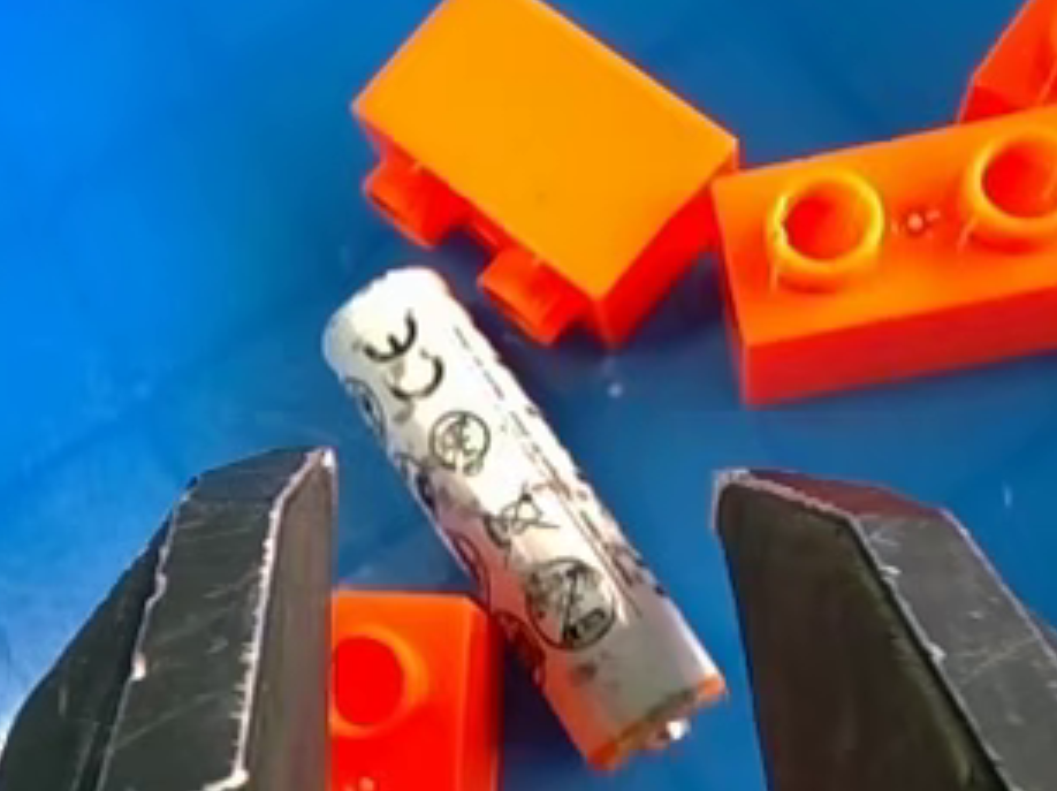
(1) Can you estimate how wide the silver-grey battery actually is (cm)?
Solution: 1.4
(2) I want to know how far the silver-grey battery is from the camera. [cm]
Solution: 11.8
(3) Length of the silver-grey battery (cm)?
Solution: 5.0
(4) Let me know the depth of the orange brick near x=958, y=246. [cm]
Solution: 11.5
